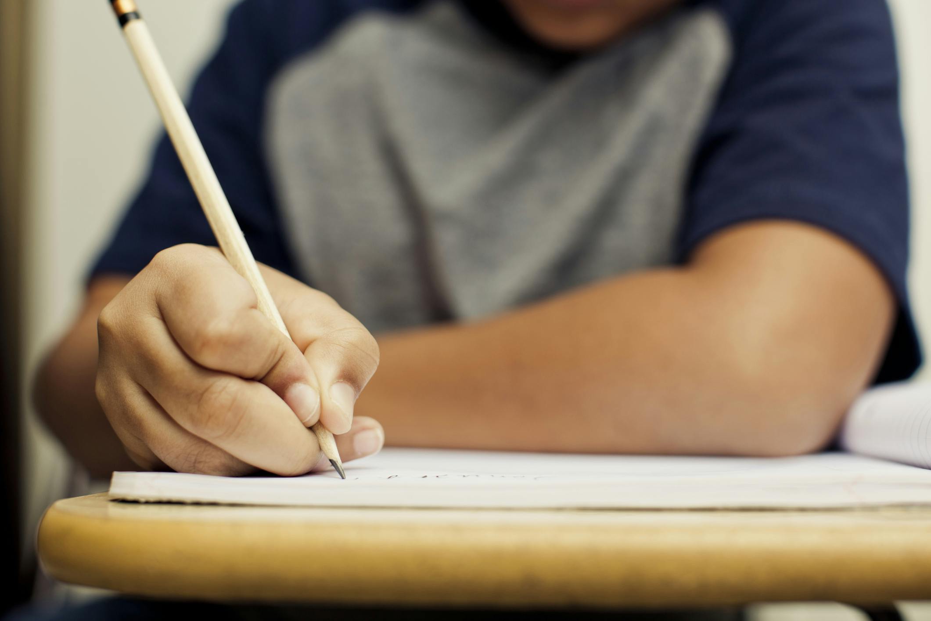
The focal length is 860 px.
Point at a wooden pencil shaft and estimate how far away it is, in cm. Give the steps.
Pixel: (205, 182)
Endpoints: (131, 22), (339, 462)
Size in the image = √((339 - 131)² + (462 - 22)²) = 487 px
Actual size ≈ 15.0 cm
Depth = focal length · actual size / size in the image = 860 · 15.0 / 487 = 26.5 cm
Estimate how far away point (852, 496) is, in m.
0.245
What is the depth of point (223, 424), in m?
0.245
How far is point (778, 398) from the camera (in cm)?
37.5
